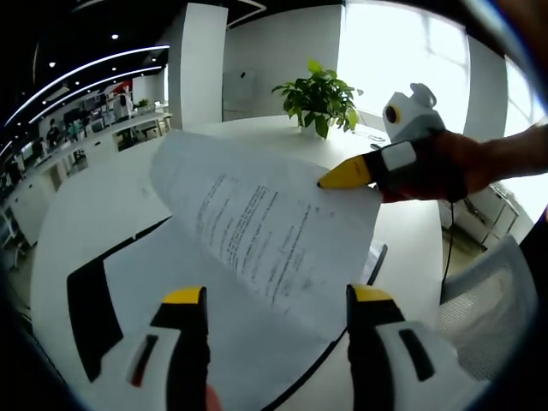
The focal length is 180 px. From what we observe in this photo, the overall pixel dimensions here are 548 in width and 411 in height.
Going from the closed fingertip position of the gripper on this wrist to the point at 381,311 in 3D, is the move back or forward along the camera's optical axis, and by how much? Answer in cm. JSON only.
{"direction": "back", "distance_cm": 4.6}

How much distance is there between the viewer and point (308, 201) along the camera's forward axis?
174 mm

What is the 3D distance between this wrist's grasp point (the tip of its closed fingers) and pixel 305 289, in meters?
0.05

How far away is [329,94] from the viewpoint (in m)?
0.62

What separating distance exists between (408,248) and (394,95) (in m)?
0.26

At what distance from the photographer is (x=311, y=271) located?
0.16m

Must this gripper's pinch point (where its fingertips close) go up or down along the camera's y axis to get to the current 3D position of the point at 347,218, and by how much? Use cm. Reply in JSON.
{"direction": "up", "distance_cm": 4.6}

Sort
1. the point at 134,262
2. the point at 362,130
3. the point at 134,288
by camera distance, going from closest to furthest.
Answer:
the point at 134,288
the point at 134,262
the point at 362,130

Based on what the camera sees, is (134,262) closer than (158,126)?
Yes

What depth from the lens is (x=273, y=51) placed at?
211.6 cm

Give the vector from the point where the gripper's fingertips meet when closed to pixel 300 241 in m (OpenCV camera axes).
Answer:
(0.020, -0.024, 0.052)

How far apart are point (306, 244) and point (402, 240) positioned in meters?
0.24

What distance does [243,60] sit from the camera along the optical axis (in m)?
2.45

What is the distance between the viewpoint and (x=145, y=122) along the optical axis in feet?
5.28

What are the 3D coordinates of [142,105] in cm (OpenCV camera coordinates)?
(-366.5, -274.3, 335.2)

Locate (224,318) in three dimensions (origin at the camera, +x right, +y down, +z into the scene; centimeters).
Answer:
(-5.5, 12.0, 16.0)

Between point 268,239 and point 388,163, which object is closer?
point 388,163

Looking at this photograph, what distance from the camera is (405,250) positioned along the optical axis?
258mm

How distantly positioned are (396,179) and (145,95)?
744.8 centimetres

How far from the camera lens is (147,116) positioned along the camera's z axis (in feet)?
6.24

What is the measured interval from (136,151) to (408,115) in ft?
2.98

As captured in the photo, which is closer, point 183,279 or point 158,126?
point 183,279

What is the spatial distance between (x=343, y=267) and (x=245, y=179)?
141mm

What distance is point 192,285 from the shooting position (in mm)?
187

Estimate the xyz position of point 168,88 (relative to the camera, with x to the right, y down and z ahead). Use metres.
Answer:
(-1.742, -1.890, 2.064)

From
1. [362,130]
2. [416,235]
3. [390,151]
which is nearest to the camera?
[390,151]

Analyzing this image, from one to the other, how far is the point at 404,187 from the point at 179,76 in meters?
2.85
